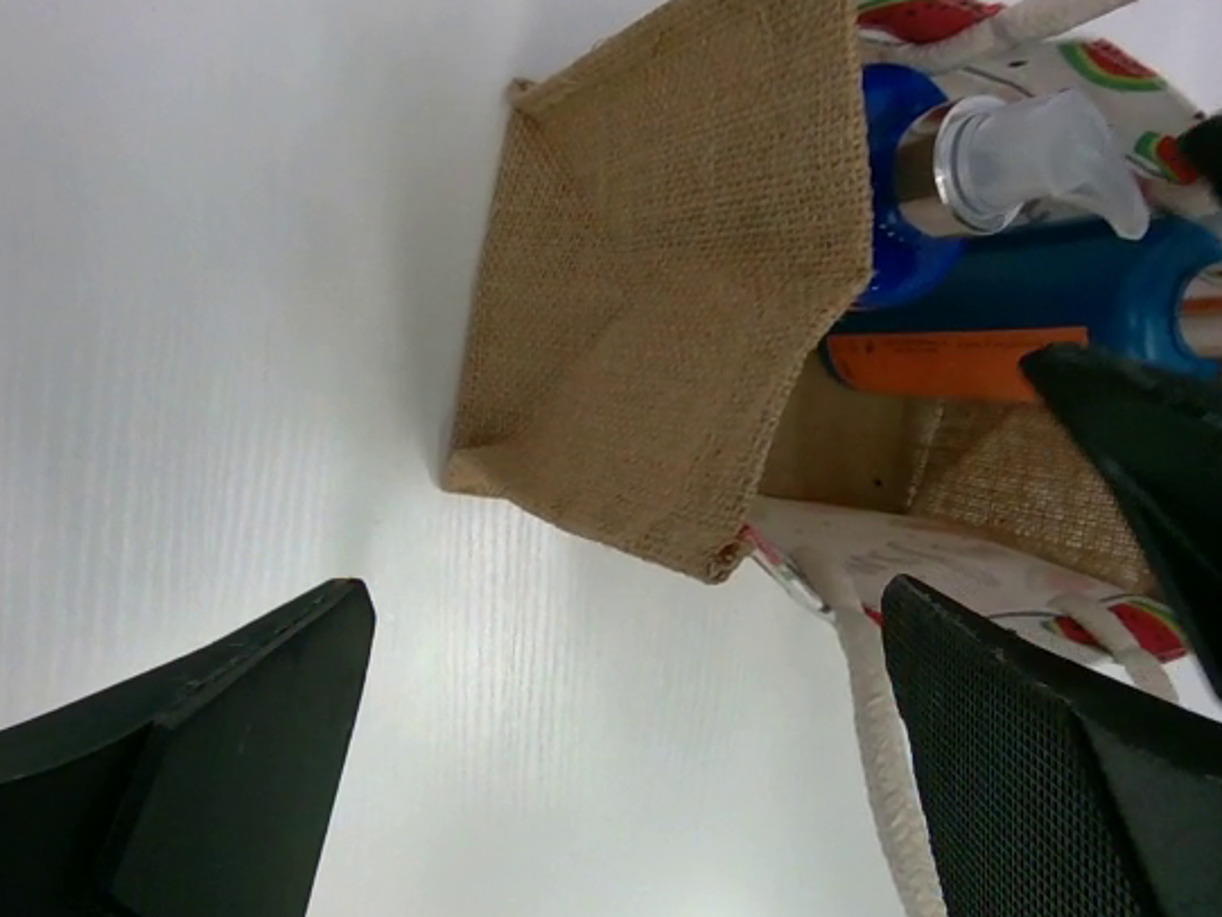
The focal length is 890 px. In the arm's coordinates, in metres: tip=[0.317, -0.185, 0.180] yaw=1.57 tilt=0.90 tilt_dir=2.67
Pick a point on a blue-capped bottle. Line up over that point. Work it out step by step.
Blue-capped bottle: at (965, 163)
Going straight down, the gripper lands at: (382, 504)
Error right in the image ≈ 0.078 m
Error up in the image ≈ 0.080 m
Image right, in the arm's axes = (cos(yaw), sin(yaw)) = (cos(1.57), sin(1.57)) = (0.001, 1.000)
Image up, in the arm's axes = (-sin(yaw), cos(yaw)) = (-1.000, 0.001)
Move = error right × image right + error up × image up = 0.078 × (0.001, 1.000) + 0.080 × (-1.000, 0.001) = (-0.080, 0.078) m
New position = tip + move = (0.317, -0.185) + (-0.080, 0.078) = (0.237, -0.107) m
Length of the move = √((-0.080)² + 0.078²) = 0.112 m
Lined up before moving (within 0.02 m)? 0.112 ≥ 0.02, so no
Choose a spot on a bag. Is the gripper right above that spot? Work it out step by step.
Bag: at (678, 242)
Going straight down, the gripper lands at: (382, 504)
Error right in the image ≈ 0.057 m
Error up in the image ≈ 0.074 m
Image right, in the arm's axes = (cos(yaw), sin(yaw)) = (cos(1.57), sin(1.57)) = (0.001, 1.000)
Image up, in the arm's axes = (-sin(yaw), cos(yaw)) = (-1.000, 0.001)
Move = error right × image right + error up × image up = 0.057 × (0.001, 1.000) + 0.074 × (-1.000, 0.001) = (-0.074, 0.057) m
New position = tip + move = (0.317, -0.185) + (-0.074, 0.057) = (0.243, -0.128) m
Length of the move = √((-0.074)² + 0.057²) = 0.093 m
Lined up (within 0.02 m)? 0.093 ≥ 0.02, so no
